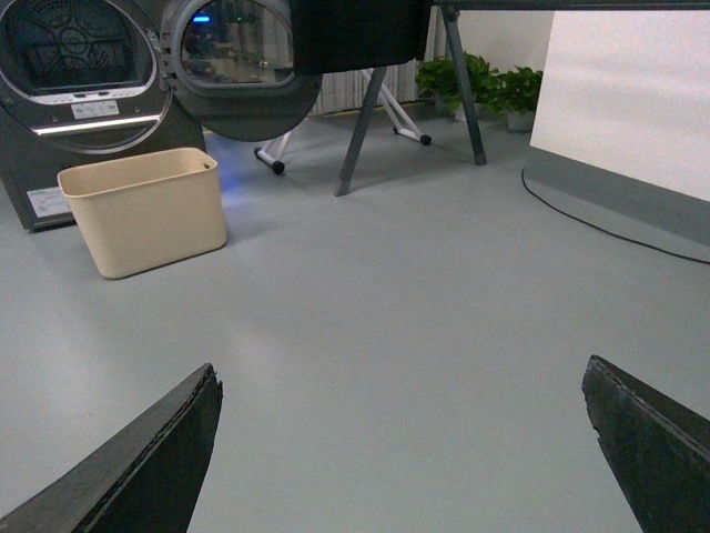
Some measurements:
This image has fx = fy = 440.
What depth does the camera see the spot at (223, 248) at, in metres?
Answer: 1.29 meters
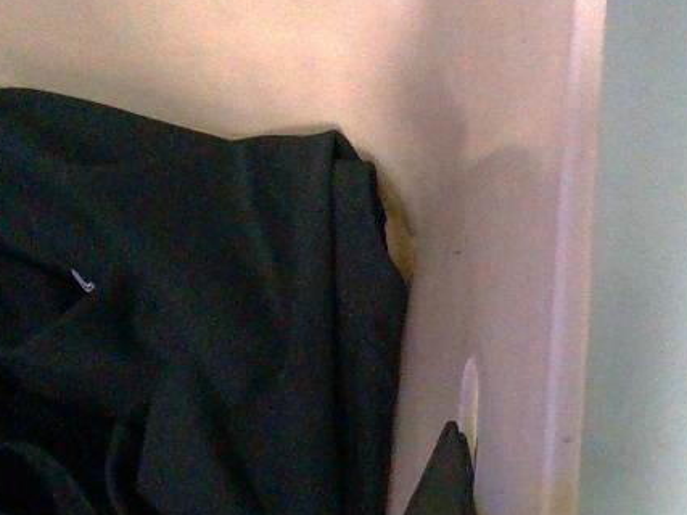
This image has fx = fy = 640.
What depth does the camera see the spot at (353, 184) at, in metres?
Answer: 0.21 meters
